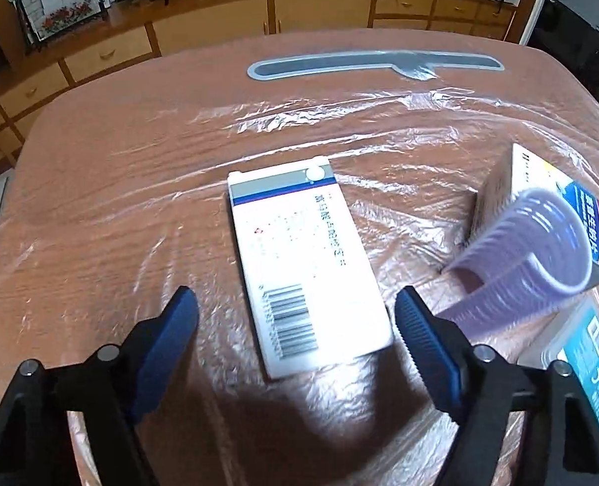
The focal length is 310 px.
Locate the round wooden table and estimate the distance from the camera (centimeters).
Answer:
[123, 169], 16.3 centimeters

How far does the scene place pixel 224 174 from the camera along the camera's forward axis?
0.16 meters

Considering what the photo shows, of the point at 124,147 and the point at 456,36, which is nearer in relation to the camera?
the point at 124,147

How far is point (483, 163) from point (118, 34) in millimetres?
1458

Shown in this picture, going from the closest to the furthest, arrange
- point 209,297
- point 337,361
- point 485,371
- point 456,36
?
point 485,371, point 337,361, point 209,297, point 456,36

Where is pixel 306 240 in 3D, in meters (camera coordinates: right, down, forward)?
(0.003, -0.001, 0.128)

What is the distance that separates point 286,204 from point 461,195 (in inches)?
4.04

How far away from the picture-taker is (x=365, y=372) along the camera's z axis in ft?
0.39

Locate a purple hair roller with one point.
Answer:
[526, 253]

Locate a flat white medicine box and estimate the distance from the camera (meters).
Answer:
[305,266], 0.123 meters

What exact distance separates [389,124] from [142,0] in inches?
60.48

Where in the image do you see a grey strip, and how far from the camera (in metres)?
(372, 63), 0.217 metres

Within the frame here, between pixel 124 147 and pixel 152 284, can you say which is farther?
pixel 124 147

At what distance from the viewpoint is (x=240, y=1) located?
40.45 inches

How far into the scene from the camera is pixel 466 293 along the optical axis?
13.2 centimetres

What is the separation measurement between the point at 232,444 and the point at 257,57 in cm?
26.0

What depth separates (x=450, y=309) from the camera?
11.4 centimetres

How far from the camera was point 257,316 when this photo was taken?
114 mm

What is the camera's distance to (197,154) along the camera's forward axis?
6.61 inches

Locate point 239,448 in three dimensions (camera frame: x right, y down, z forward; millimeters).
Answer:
(-24, 85, 103)

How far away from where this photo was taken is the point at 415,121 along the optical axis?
0.608 feet
